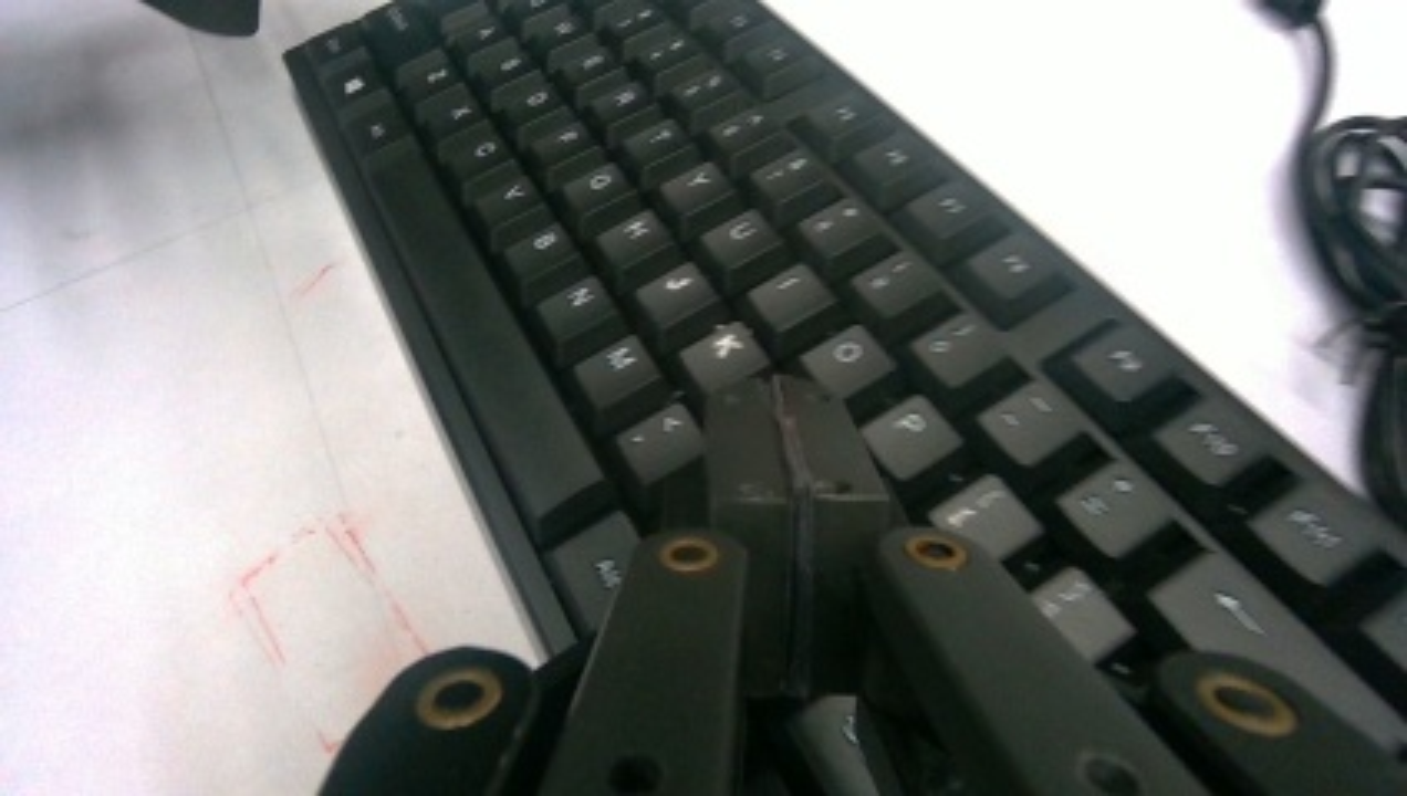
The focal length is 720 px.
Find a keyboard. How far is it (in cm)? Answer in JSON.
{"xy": [662, 220], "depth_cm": 16.8}
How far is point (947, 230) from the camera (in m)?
0.150
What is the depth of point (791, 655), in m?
0.078
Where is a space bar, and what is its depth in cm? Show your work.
Pixel: (545, 459)
Endpoints: (446, 357), (515, 322)
Size in the image = √((515 − 446)² + (357 − 322)²) = 77 px
Real size ≈ 1.6 cm
Distance = focal length × real size / size in the image = 720 × 1.6 / 77 = 15.0 cm
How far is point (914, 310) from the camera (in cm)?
14.1
